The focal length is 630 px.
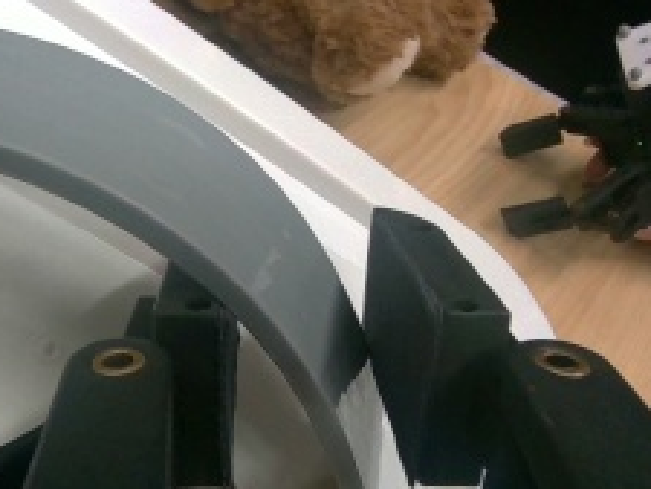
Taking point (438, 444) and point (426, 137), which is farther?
point (426, 137)

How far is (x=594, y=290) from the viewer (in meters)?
0.424

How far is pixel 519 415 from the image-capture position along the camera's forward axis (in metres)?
0.070

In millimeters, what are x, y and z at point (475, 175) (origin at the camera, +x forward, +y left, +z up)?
(473, -107, 50)

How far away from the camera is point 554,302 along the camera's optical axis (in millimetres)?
410

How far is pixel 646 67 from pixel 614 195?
0.240 ft

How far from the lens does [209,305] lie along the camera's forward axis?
80 millimetres

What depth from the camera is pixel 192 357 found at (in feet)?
0.253

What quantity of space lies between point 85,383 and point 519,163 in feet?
1.534

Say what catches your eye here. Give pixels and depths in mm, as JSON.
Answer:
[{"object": "grey handle", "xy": [70, 140], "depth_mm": 73}]

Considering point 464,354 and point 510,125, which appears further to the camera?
point 510,125

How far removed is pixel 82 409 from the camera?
6.0 centimetres

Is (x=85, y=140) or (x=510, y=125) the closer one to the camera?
(x=85, y=140)

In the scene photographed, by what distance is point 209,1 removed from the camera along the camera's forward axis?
1.369 feet

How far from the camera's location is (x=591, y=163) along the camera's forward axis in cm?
48.7

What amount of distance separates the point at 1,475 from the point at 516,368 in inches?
2.26

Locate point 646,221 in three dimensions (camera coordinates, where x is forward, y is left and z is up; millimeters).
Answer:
(394, -186, 14)

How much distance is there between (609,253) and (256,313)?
1.373 feet
